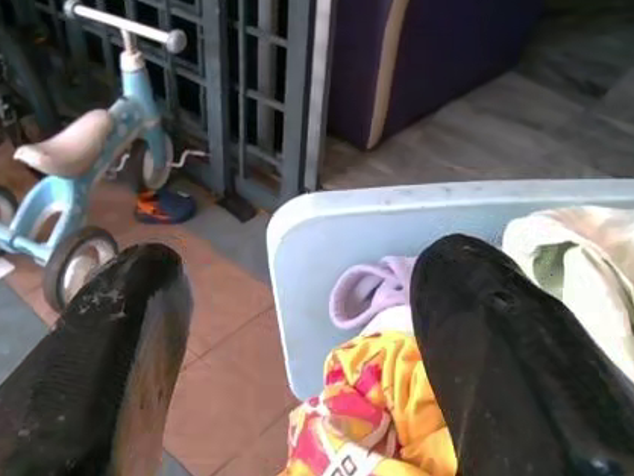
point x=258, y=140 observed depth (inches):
52.1
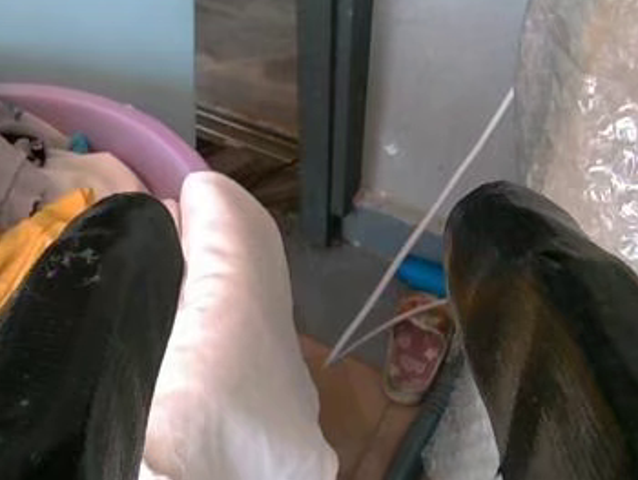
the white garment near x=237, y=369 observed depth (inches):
13.3
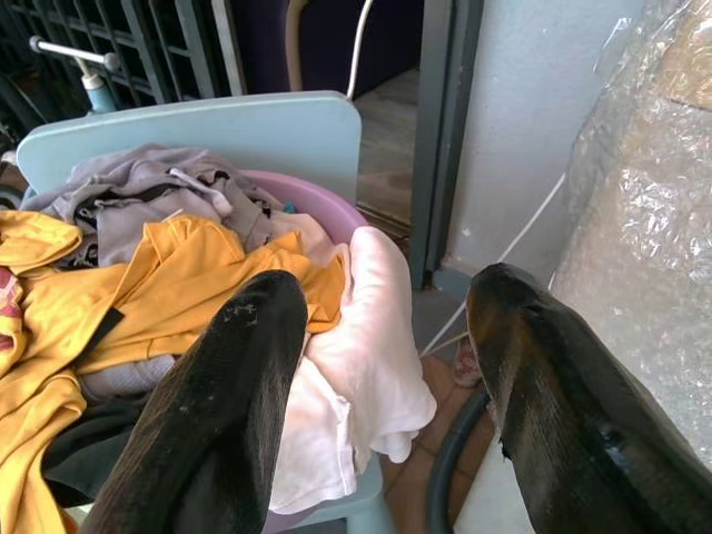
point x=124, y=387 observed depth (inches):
11.3
